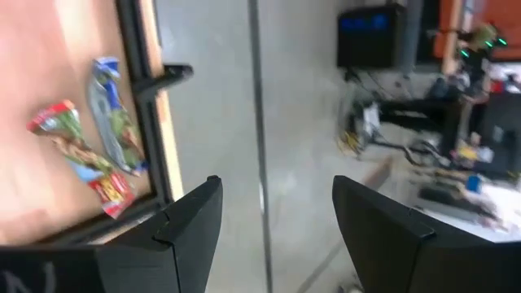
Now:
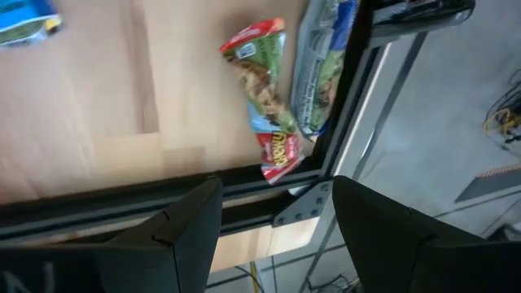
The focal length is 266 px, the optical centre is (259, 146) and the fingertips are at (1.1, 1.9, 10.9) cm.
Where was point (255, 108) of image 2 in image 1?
[74, 161]
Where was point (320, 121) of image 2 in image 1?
[133, 159]
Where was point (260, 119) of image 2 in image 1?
[84, 169]
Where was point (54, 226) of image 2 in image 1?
out of view
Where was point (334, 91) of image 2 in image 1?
[136, 137]
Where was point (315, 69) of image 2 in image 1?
[110, 125]
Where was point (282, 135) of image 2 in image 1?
[106, 176]
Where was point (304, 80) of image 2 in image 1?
[108, 135]
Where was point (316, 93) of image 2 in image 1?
[118, 139]
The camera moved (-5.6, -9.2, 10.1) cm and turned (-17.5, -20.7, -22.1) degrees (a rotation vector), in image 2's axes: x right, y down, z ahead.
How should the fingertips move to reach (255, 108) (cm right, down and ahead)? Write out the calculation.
Same point in image 1: (74, 161)
Lens distortion: small
With the camera's turn undone = (74, 161) rotated by (17.5, 20.7, 22.1) degrees = (206, 36)
Disparity in y = 36 - 108 = -72 px
Pixels from centre = 36 - 146 = -110 px
Depth = (focal length × move down - pixels from centre × move ahead) / disparity = (266 × (-9.2) - (-110) × 10.1) / (-72) = (-2447.2 - (-1111)) / (-72) = -1336.2 / (-72) = 18.6 cm
Right of the camera = (x - centre x) × depth / focal length = (255 - 259) × 18.6 / 266 = -0.3 cm
Down from the camera = (y - centre y) × depth / focal length = (108 - 146) × 18.6 / 266 = -2.7 cm
From the fingertips = (right, down, depth) - fingertips = (-0.3, -2.7, 18.6) - (1.1, 1.9, 10.9) = (-1.4, -4.6, 7.7) cm
Between the fingers? no
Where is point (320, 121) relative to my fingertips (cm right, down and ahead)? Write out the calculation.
Same point in image 1: (133, 159)
Lens distortion: small
With the camera's turn undone = (133, 159) rotated by (17.5, 20.7, 22.1) degrees = (252, 51)
Disparity in y = 51 - 121 = -70 px
Pixels from centre = 51 - 146 = -95 px
Depth = (focal length × move down - pixels from centre × move ahead) / disparity = (266 × (-9.2) - (-95) × 10.1) / (-70) = (-2447.2 - (-959.5)) / (-70) = -1487.7 / (-70) = 21.3 cm
Right of the camera = (x - centre x) × depth / focal length = (320 - 259) × 21.3 / 266 = 4.9 cm
Down from the camera = (y - centre y) × depth / focal length = (121 - 146) × 21.3 / 266 = -2.0 cm
From the fingertips = (right, down, depth) - fingertips = (4.9, -2.0, 21.3) - (1.1, 1.9, 10.9) = (3.8, -3.9, 10.4) cm
Between the fingers? no
